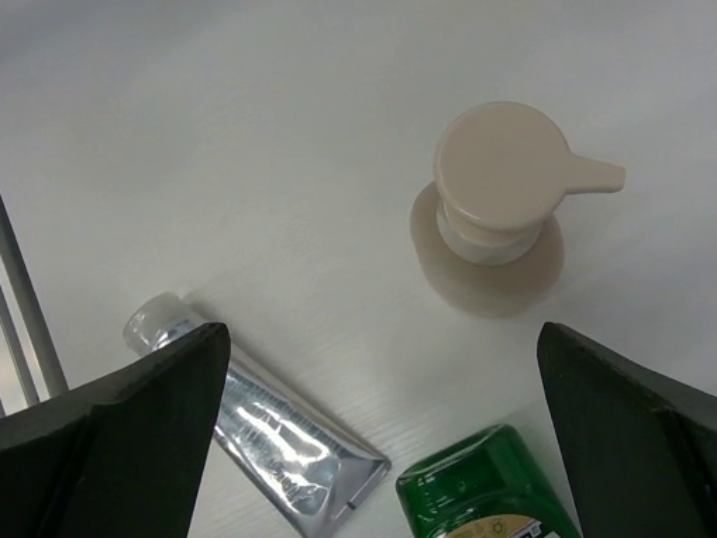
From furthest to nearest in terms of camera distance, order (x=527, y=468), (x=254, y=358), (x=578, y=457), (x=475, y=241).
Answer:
(x=254, y=358)
(x=527, y=468)
(x=475, y=241)
(x=578, y=457)

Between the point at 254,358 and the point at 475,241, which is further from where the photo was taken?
the point at 254,358

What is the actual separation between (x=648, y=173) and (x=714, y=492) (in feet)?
1.194

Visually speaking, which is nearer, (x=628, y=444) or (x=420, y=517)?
(x=628, y=444)

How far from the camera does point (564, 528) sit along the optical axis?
31.5 centimetres

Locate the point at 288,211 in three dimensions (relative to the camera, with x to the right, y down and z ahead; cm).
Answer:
(-5.3, -4.3, 42.4)

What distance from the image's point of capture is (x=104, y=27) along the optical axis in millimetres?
487

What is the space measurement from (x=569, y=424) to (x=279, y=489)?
290 mm

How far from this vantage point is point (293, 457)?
14.67 inches

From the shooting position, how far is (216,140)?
17.58 inches

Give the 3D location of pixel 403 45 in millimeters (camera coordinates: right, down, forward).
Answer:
(36, -176, 433)

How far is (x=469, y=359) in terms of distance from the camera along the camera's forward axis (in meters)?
0.380

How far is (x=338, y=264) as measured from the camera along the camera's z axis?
16.10 inches

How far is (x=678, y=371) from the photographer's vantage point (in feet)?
1.160

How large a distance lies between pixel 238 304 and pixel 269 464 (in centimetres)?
11.7

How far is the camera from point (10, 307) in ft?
1.481

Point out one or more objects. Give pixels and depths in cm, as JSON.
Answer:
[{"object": "beige pump bottle", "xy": [503, 188], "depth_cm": 18.8}]

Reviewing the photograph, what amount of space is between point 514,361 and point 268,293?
0.605ft
